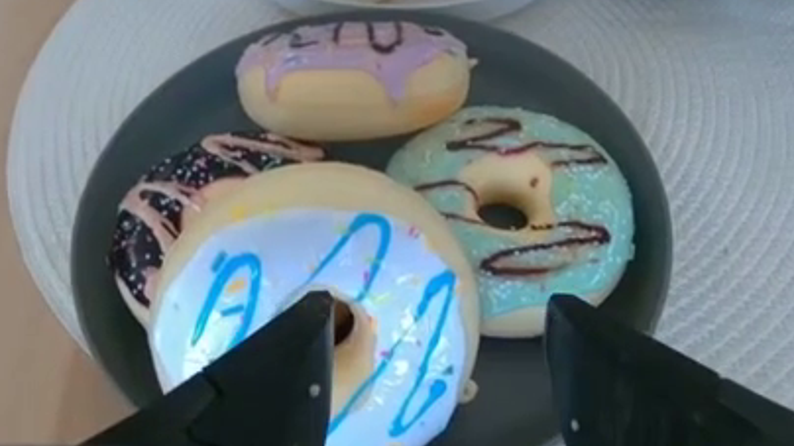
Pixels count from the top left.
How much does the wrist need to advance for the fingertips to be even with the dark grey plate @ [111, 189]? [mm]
116 millimetres
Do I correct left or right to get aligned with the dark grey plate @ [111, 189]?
left
